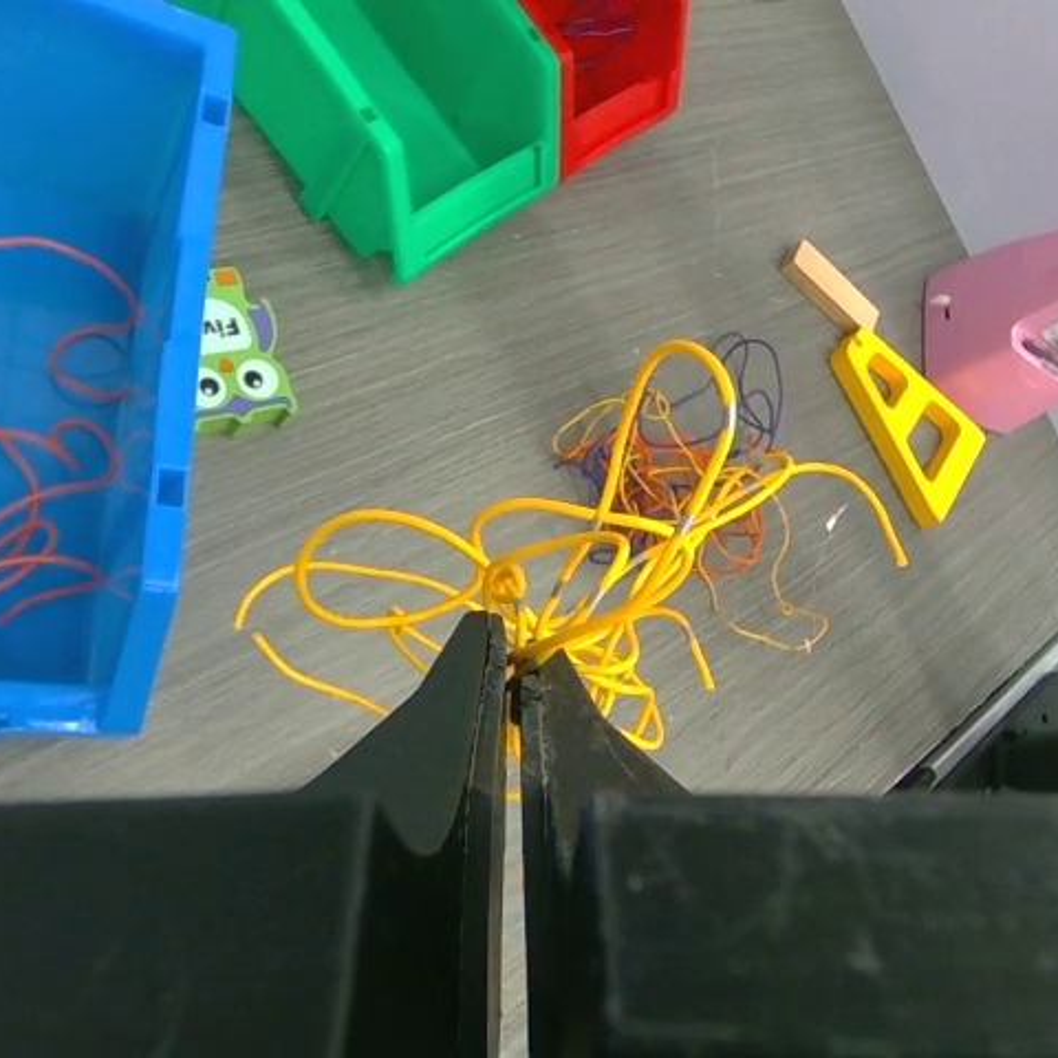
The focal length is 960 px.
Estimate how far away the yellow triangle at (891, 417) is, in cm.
65.4
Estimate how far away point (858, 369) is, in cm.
61.4
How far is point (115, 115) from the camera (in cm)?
35.1
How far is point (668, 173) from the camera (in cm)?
59.5
